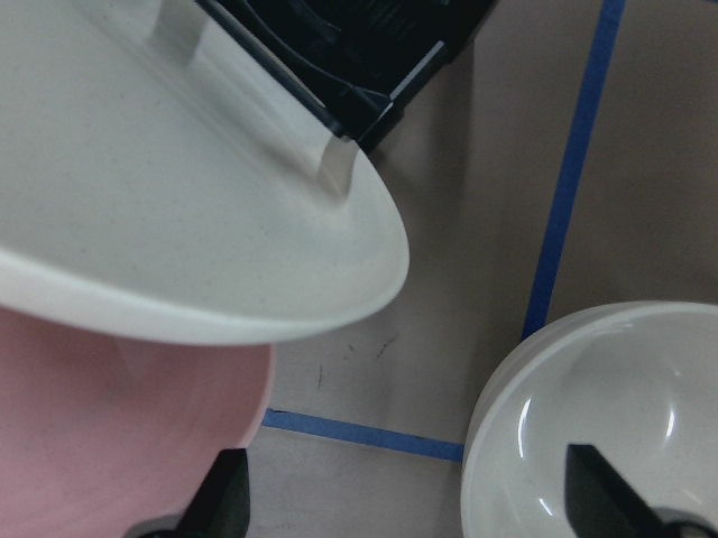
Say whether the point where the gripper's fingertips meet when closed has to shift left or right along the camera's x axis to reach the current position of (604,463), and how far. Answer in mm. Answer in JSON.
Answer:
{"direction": "right", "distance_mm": 49}

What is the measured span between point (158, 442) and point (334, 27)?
189 mm

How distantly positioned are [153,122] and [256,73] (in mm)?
62

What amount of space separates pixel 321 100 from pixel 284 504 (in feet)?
0.672

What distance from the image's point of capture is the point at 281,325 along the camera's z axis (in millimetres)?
93

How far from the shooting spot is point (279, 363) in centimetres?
26.2

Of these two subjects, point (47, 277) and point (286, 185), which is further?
point (286, 185)

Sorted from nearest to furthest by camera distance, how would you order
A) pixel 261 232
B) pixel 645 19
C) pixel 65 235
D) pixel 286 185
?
1. pixel 65 235
2. pixel 261 232
3. pixel 286 185
4. pixel 645 19

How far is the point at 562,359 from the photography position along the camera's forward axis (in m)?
0.242

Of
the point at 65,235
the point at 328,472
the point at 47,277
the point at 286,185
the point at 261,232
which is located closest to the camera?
the point at 47,277

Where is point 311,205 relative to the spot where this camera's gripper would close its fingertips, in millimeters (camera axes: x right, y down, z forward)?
(-31, -82, 32)

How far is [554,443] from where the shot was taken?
0.256m

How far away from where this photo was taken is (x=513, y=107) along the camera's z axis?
0.239 metres

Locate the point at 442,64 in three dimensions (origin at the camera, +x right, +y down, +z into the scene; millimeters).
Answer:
(36, -92, 230)

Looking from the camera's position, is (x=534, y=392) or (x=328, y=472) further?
(x=328, y=472)

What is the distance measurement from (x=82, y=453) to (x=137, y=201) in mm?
148

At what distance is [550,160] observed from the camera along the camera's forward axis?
0.243 m

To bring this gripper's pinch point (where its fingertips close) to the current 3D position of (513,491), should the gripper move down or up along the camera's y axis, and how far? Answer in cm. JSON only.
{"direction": "down", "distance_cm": 4.7}

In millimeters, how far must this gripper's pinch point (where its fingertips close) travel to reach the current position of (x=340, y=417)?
110

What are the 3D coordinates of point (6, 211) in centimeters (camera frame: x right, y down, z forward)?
(-7.1, -1.2, 10.4)

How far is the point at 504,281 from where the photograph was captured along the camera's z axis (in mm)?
252

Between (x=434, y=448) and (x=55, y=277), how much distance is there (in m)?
0.232

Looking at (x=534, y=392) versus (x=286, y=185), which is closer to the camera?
(x=286, y=185)

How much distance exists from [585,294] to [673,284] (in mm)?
43

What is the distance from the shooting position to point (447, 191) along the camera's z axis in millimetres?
246

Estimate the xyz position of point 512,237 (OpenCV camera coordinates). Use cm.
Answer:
(7.2, -1.6, 24.9)

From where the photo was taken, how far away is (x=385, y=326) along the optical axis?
0.257 metres
